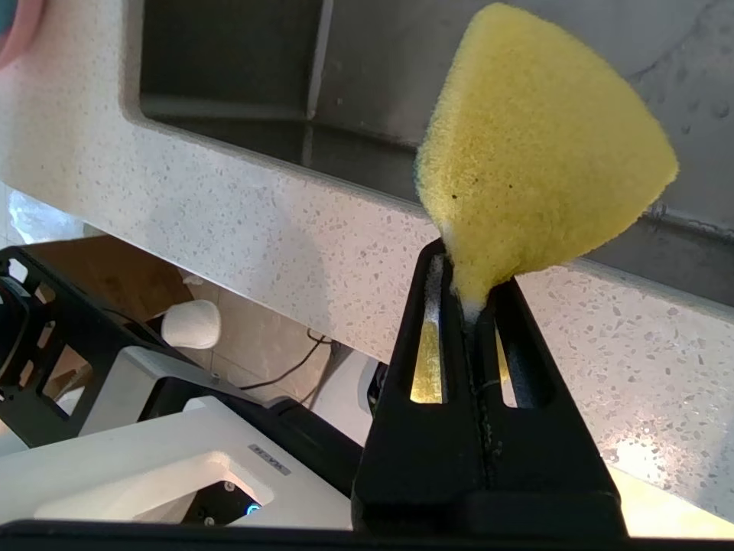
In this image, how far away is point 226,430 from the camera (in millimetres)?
421

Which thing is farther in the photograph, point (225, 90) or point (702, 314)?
point (225, 90)

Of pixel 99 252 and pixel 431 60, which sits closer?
pixel 431 60

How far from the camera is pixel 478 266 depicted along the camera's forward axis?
11.7 centimetres

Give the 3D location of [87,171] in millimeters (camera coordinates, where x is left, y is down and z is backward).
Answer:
(235, -88, -440)

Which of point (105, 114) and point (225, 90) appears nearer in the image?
point (105, 114)

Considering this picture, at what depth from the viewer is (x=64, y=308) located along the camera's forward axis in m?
0.53

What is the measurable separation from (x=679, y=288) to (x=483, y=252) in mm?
174

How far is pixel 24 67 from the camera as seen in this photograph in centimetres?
45.7

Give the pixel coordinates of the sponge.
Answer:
(535, 146)

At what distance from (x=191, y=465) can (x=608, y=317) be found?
30.2cm

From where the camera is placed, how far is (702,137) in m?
0.38

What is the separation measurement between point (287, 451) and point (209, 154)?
25.6 cm

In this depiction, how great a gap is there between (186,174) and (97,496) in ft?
0.72

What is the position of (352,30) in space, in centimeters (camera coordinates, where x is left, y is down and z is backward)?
(1.5, -25.7, -52.3)

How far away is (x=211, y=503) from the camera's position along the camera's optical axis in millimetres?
450

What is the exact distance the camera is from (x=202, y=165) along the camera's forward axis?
0.37 m

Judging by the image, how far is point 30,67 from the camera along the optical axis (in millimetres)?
453
